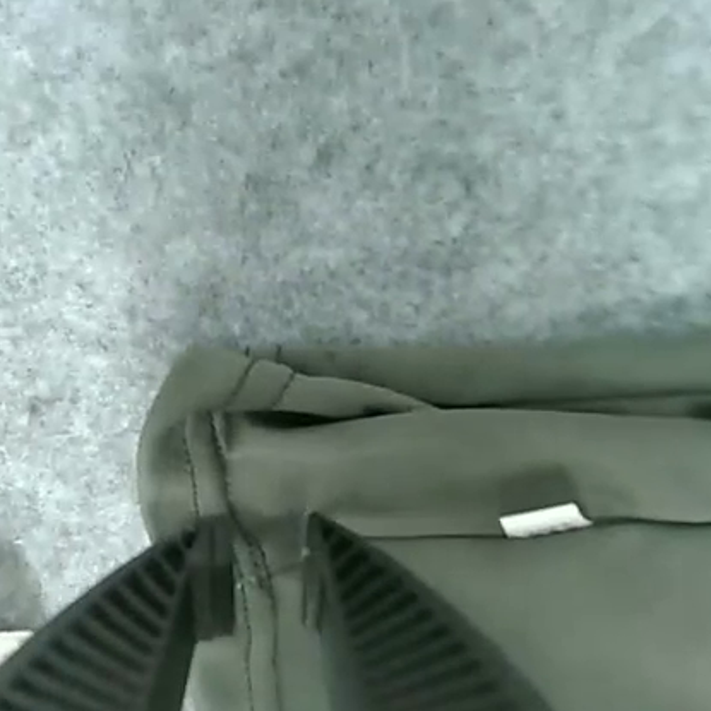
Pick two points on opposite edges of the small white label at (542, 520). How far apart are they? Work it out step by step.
Physical span ≈ 1.6 cm
Opposite edges: (502, 529), (581, 513)
Span in pixels = √((581 - 502)² + (529 - 513)²) = 81 px
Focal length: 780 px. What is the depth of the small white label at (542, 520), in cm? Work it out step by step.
Distance from the camera = focal length × physical span / span in pixels = 780 × 1.6 / 81 = 15.4 cm
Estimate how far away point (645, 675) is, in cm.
16.5
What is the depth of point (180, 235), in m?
0.171
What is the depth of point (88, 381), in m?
0.177
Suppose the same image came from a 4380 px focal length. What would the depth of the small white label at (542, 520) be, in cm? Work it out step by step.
Distance from the camera = focal length × physical span / span in pixels = 4380 × 1.6 / 81 = 86.5 cm
